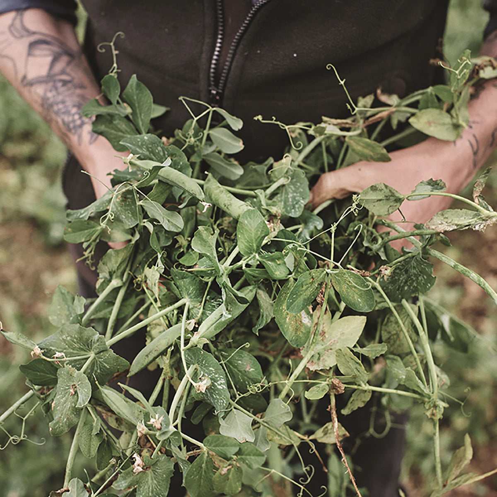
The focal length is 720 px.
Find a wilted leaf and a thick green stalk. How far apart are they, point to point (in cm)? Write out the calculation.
Wilted leaf: at (291, 320), depth: about 63.9 cm
Thick green stalk: at (433, 387), depth: about 68.6 cm
Gap in the image plane: about 15.4 cm
Depth gap = 68.6 - 63.9 = 4.7 cm
Distance = sqrt(gap in the image plane^2 + depth gap^2) = sqrt(15.4^2 + 4.7^2) = 16.1 cm
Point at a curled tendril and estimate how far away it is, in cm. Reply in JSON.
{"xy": [286, 129], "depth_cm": 77.0}
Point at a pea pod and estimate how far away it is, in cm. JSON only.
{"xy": [172, 177], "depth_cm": 66.0}
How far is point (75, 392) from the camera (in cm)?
62.9
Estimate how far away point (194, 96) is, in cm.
82.3
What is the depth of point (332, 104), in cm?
82.5
